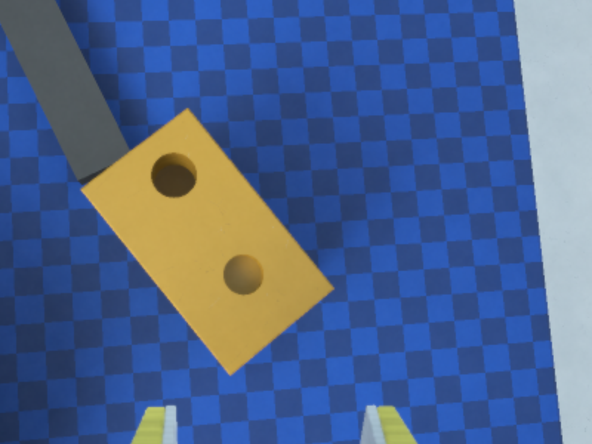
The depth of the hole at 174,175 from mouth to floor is 1.5 centimetres.
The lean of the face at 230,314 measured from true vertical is 90°.
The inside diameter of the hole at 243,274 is 1.0 centimetres.
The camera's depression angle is 78°.
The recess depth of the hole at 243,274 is 0.5 centimetres.
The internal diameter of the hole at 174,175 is 1.2 centimetres.
